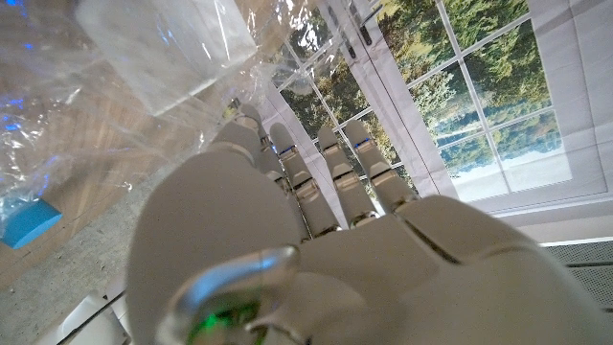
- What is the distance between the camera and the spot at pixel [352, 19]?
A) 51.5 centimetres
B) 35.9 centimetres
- A
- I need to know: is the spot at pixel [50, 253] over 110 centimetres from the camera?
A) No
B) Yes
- A
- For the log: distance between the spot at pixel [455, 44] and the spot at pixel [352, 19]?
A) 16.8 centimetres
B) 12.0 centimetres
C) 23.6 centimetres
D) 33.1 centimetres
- C
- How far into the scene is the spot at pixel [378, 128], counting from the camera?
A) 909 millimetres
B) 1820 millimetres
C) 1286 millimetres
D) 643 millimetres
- D
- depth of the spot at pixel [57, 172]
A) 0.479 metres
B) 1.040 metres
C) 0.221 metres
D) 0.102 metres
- C
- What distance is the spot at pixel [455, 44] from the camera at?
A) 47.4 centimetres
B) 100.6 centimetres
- A
